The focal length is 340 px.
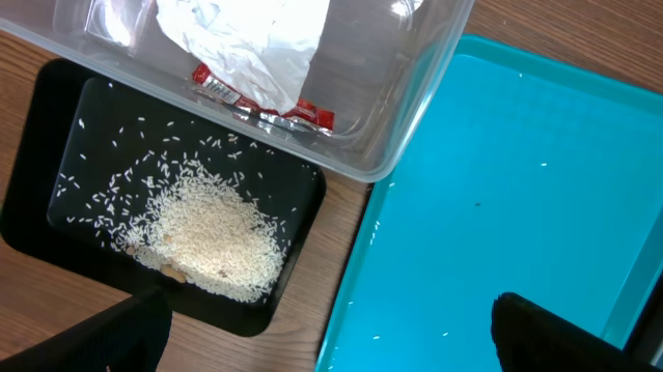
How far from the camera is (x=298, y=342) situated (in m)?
0.37

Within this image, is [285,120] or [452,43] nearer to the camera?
[452,43]

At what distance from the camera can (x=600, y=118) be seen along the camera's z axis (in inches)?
12.73

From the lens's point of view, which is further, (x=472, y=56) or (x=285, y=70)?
(x=472, y=56)

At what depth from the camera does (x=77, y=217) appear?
1.142 feet

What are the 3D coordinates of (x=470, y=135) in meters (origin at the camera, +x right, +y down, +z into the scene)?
(0.136, -0.050, 0.328)

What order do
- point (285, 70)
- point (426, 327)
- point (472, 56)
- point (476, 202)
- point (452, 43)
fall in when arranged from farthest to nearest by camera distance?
point (426, 327), point (476, 202), point (472, 56), point (285, 70), point (452, 43)

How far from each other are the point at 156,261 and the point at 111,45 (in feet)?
0.72

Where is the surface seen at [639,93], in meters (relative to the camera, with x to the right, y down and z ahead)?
(0.292, -0.088, 0.316)

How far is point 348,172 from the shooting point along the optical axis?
239 millimetres

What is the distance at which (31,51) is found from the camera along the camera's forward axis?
1.071ft

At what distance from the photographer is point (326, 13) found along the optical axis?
0.978 feet

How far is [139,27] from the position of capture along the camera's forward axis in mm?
319

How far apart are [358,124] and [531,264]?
0.23 metres

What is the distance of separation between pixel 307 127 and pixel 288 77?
4.5 cm

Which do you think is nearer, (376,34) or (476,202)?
(376,34)

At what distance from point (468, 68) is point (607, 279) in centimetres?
26.6

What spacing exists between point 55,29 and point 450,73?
1.202 feet

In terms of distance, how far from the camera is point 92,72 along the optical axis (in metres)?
0.32

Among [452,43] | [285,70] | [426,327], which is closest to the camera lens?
[452,43]

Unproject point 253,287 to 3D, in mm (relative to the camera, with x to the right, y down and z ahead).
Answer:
(-83, 108, 358)

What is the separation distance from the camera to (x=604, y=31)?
31.6cm

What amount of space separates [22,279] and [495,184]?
0.51 metres
